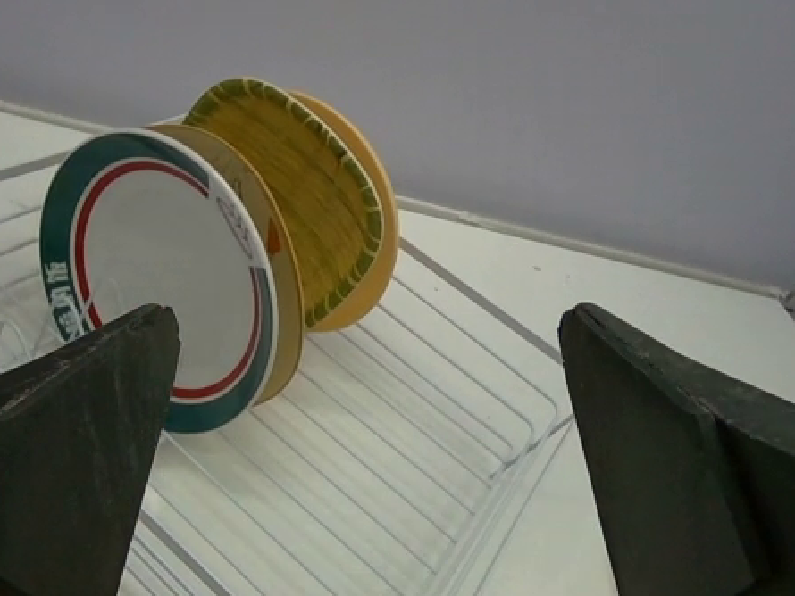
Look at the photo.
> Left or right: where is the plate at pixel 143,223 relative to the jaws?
From what I can see, left.
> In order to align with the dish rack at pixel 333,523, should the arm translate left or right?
Left, no doubt.
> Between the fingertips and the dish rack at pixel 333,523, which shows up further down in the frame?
In the frame, the dish rack at pixel 333,523 appears further down.
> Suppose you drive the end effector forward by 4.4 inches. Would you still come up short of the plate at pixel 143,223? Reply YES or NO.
YES
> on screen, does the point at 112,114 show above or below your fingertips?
The point at 112,114 appears above the fingertips in the picture.
